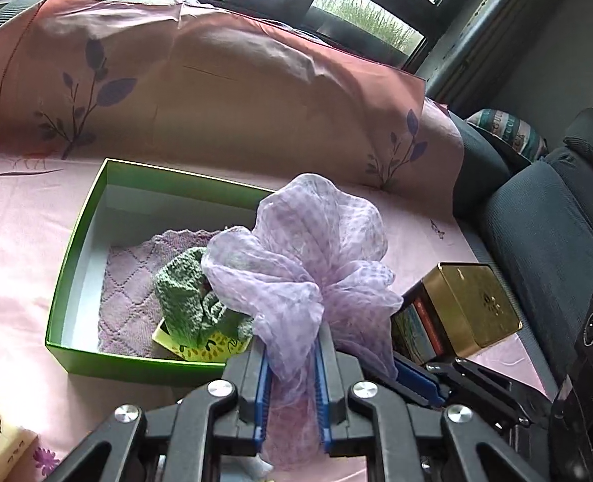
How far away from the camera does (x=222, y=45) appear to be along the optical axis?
399 mm

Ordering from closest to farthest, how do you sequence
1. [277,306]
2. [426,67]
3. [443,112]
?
[277,306] → [443,112] → [426,67]

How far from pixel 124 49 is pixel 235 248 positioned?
407 mm

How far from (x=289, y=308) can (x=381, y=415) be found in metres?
0.050

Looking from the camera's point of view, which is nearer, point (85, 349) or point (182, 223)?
point (85, 349)

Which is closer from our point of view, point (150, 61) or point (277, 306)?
point (277, 306)

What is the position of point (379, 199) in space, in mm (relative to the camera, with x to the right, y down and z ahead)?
(169, -86, 610)

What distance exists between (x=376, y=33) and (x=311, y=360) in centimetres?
147.5

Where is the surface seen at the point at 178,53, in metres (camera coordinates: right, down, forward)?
(-0.173, -0.277, 0.369)

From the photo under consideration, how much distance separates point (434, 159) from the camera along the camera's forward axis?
66.2cm

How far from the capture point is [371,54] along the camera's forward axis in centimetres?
121.1

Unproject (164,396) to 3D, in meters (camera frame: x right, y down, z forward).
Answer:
(-0.115, 0.133, 0.224)

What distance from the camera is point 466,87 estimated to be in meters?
1.071

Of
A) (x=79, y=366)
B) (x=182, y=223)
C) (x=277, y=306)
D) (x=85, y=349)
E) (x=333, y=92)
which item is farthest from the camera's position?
(x=333, y=92)

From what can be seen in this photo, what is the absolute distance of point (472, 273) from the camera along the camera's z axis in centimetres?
29.3

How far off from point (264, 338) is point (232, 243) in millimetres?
48

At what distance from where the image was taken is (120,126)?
0.392m

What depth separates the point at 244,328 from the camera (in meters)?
0.217

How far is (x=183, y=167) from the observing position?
0.431m

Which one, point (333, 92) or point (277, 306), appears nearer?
point (277, 306)

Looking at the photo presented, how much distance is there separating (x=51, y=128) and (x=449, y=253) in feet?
2.626

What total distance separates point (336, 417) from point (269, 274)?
65 millimetres

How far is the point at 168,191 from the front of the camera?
31.8 centimetres
